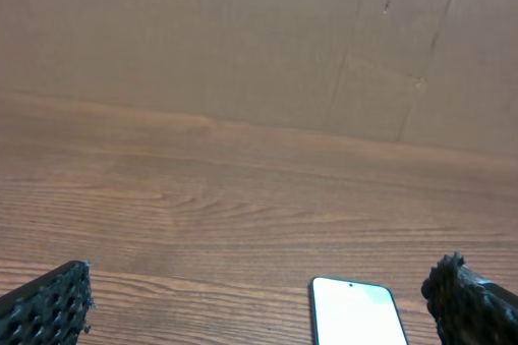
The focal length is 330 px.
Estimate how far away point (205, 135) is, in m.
0.547
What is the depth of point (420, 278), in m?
0.337
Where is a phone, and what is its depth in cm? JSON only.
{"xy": [356, 319], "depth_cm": 27.8}
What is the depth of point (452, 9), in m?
0.536
